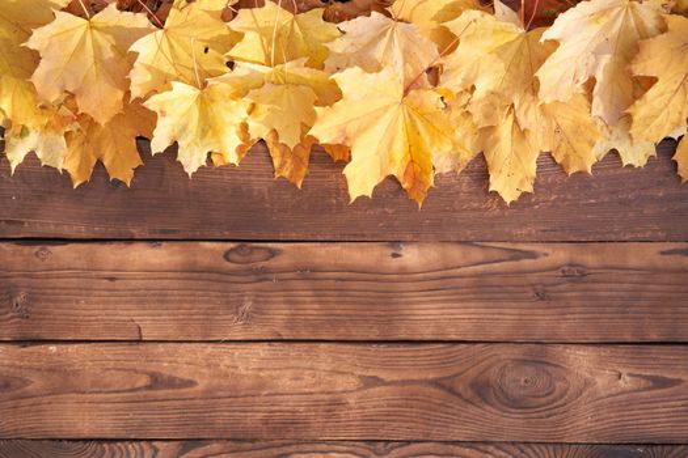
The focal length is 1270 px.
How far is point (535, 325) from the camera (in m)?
1.606
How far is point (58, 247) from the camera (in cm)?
159.5
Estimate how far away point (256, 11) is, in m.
1.450
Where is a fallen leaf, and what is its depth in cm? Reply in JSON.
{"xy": [385, 131], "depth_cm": 145.0}
